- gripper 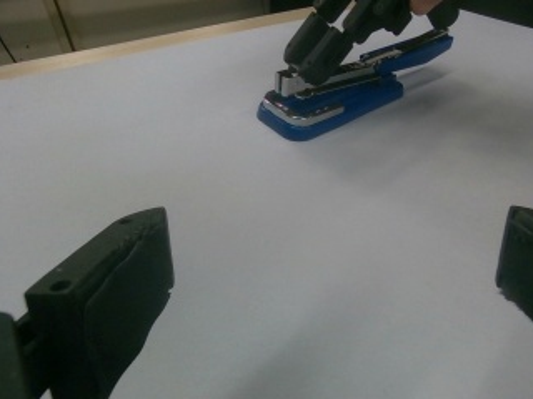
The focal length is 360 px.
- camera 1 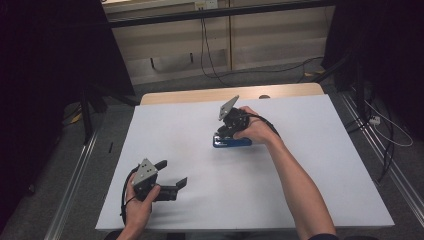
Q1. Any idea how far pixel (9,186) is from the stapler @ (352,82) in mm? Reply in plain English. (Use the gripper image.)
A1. Just about 248 mm.

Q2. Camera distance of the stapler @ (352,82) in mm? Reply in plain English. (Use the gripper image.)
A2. Somewhere near 289 mm.

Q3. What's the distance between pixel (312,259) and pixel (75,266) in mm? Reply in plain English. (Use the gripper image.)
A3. They're about 132 mm apart.

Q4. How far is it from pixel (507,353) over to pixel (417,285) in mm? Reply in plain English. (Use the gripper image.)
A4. Approximately 46 mm.

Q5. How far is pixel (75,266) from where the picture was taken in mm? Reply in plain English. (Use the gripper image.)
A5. Around 69 mm.

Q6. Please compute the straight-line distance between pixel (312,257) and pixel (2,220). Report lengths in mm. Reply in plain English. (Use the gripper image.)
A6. My estimate is 170 mm.

